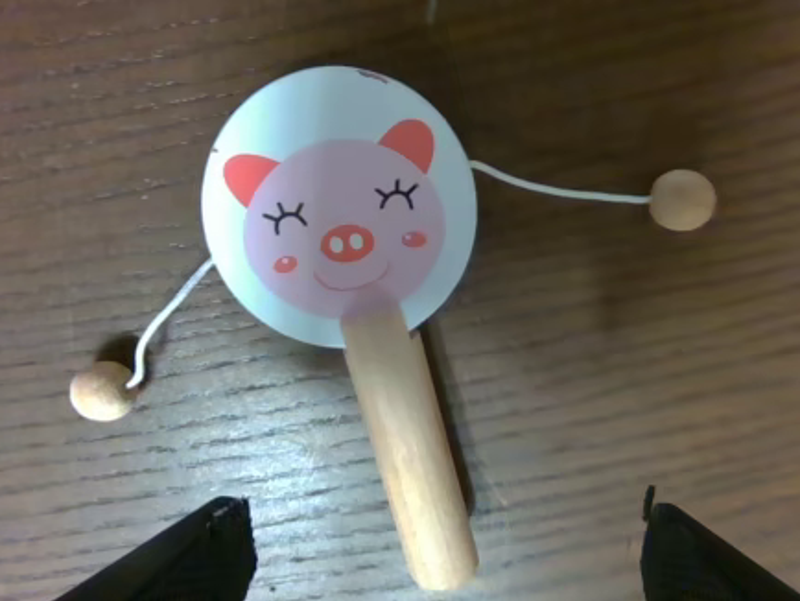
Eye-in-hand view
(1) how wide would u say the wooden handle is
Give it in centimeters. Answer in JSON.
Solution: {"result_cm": 1.4}
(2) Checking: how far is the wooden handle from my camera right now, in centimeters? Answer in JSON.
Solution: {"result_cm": 11.1}
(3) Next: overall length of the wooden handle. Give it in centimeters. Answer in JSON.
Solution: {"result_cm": 5.8}
